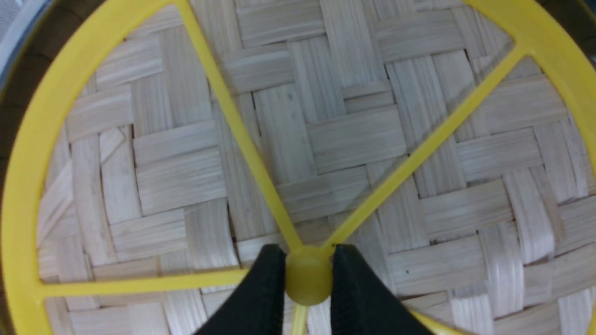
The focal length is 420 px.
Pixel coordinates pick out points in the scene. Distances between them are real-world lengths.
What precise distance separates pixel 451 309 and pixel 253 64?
9.6 cm

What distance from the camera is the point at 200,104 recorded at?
131 millimetres

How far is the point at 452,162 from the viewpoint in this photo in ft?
0.417

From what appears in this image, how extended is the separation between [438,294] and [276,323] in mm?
57

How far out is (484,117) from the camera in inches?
5.09

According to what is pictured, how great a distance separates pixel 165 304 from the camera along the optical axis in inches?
5.09

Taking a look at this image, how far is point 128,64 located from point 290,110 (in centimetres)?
5.5

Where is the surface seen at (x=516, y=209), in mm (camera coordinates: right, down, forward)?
(64, 11, 125)

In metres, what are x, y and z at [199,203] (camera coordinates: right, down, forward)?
(-0.030, 0.009, 0.128)

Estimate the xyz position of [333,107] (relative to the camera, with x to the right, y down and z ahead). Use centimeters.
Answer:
(1.0, -2.0, 12.9)

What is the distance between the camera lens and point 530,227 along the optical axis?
0.125 metres

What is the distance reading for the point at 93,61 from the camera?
0.453 ft

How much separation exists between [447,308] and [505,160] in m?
0.048

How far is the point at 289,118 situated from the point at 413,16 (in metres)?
0.050

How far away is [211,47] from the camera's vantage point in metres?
0.133

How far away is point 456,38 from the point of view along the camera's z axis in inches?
5.15

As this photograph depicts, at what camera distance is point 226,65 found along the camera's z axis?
13.2 centimetres
